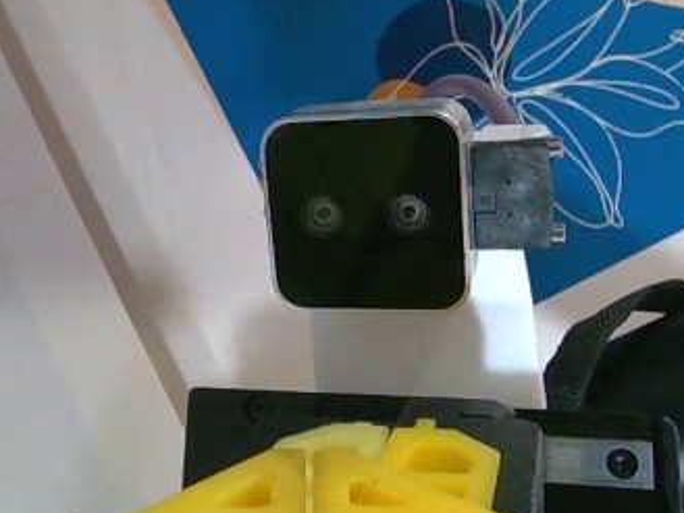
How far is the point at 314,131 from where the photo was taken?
0.167 m

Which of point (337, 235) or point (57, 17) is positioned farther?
point (57, 17)

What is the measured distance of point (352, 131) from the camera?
0.542ft

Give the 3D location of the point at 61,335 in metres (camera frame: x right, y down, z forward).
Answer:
(-0.186, 0.052, 0.536)

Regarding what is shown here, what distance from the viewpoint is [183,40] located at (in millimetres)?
710

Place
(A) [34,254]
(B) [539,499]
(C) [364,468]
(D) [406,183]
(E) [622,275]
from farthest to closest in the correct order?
(E) [622,275]
(A) [34,254]
(D) [406,183]
(B) [539,499]
(C) [364,468]

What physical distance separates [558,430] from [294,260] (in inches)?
2.54

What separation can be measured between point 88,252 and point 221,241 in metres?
0.125

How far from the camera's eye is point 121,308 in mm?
634

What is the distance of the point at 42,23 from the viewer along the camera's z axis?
728 mm

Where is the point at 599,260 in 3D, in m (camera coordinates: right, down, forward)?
(0.204, 0.002, 0.662)

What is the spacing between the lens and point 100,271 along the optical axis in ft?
2.069

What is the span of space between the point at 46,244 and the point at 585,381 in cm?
44.1

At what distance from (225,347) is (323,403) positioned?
0.547m

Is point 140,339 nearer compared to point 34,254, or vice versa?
point 34,254

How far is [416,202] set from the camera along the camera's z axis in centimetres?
16.7

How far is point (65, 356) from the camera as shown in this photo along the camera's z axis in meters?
0.527

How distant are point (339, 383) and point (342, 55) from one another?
1.767 ft

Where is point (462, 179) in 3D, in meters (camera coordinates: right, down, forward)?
(0.024, -0.016, 0.165)

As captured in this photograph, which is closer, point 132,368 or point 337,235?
point 337,235

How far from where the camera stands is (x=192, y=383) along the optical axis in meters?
0.719

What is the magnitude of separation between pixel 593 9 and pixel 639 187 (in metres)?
0.149

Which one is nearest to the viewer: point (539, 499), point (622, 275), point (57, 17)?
point (539, 499)
